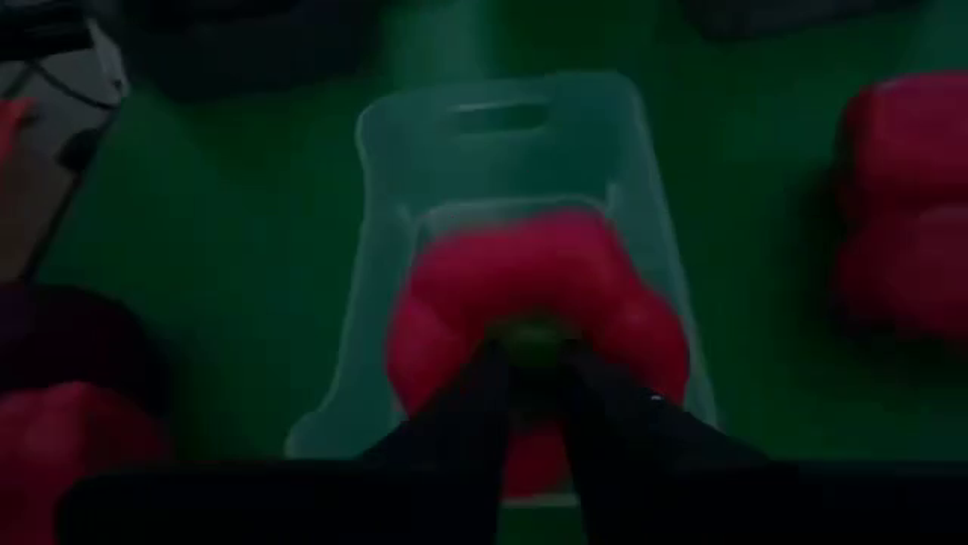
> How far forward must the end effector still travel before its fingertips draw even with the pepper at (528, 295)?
0.007 m
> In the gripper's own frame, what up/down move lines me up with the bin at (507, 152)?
up: 0.023 m
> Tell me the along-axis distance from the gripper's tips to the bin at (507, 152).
0.191 m
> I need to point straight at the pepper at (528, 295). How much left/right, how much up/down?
left: 0.001 m, then up: 0.012 m
